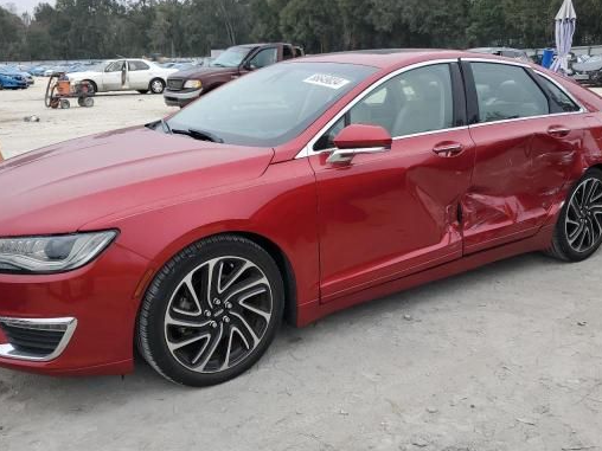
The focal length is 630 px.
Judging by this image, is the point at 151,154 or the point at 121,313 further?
the point at 151,154

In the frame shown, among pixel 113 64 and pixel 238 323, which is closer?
pixel 238 323

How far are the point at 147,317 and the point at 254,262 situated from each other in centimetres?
56

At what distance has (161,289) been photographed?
2.66 m

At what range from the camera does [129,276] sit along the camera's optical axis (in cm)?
257

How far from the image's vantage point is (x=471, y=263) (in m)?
3.91

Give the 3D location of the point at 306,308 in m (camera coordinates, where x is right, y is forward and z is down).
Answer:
(0.03, 3.18, 0.42)

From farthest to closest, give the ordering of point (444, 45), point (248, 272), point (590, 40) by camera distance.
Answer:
point (444, 45) → point (590, 40) → point (248, 272)

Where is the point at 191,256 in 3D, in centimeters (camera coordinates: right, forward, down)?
(-48, 273, 13)

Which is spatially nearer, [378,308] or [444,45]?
[378,308]

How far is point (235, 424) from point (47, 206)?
1.22 metres

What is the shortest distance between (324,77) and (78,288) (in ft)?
6.22

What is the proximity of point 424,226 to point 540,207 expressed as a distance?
43.2 inches

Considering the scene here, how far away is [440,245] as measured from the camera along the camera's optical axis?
12.0ft

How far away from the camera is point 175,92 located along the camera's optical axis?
16.0 metres

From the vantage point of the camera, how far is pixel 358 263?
3323 mm

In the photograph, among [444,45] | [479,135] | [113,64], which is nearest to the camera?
[479,135]

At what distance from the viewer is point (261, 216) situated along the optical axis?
9.52 feet

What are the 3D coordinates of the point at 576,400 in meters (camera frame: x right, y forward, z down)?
(1.24, 2.83, 0.79)

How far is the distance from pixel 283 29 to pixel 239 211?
2865 inches

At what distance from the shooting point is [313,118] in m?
3.26

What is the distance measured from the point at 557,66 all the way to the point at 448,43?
145ft

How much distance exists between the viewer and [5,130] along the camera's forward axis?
44.9 ft
